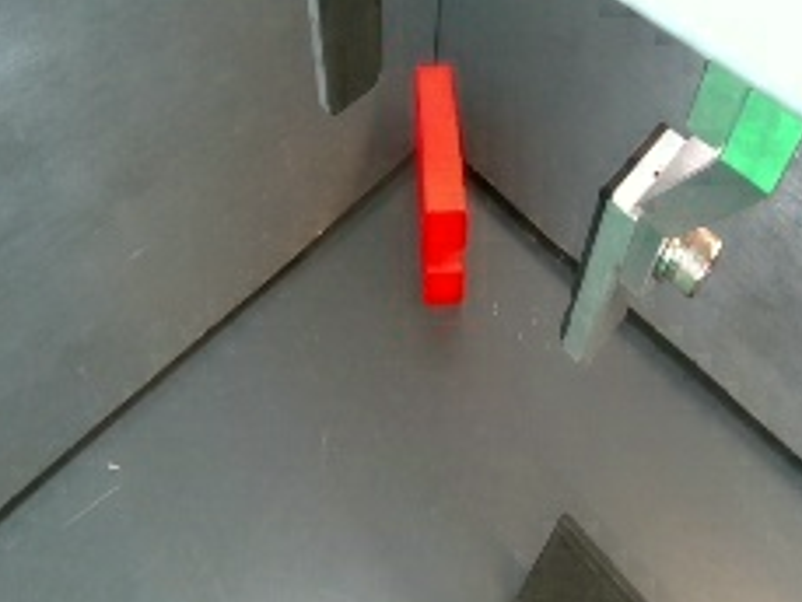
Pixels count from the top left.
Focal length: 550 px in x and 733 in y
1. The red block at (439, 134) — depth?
Around 32.7 centimeters
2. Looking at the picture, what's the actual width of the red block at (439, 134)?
Around 2.5 centimeters
